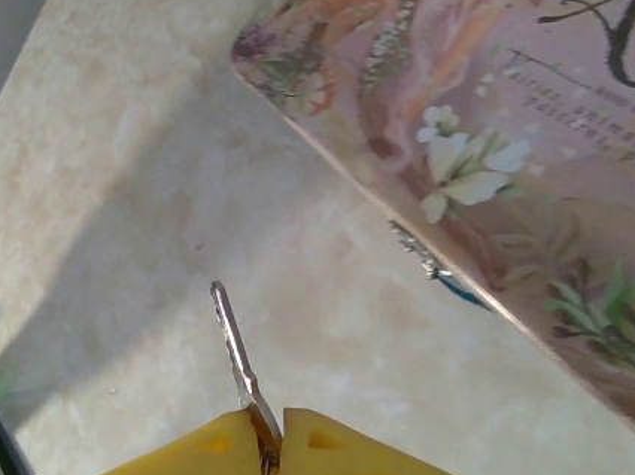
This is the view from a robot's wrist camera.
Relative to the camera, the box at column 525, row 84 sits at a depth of 167 mm.
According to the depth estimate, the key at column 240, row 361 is 109 mm from the camera.
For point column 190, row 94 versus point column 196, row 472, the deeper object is point column 190, row 94.
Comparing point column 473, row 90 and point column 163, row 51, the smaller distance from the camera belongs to point column 473, row 90.
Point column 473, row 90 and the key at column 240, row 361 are 111 mm apart.
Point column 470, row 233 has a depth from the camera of 164 mm.
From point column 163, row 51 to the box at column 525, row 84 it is 323 mm.
